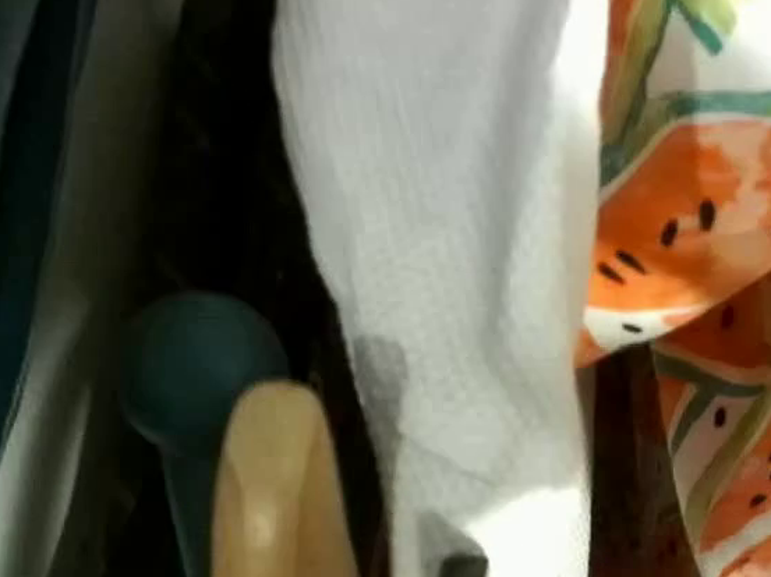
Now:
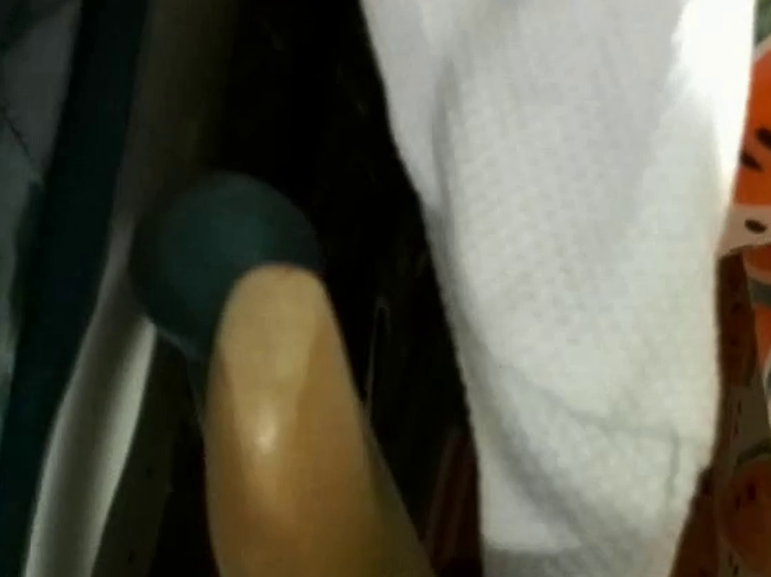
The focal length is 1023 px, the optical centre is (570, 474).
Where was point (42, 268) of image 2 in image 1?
out of view
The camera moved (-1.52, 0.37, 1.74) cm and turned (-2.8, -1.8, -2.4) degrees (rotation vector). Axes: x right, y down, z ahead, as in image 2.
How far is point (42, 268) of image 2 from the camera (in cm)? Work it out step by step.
Match in image 1: out of view, so can't triangulate
Depth by eye ≈ 19.1 cm
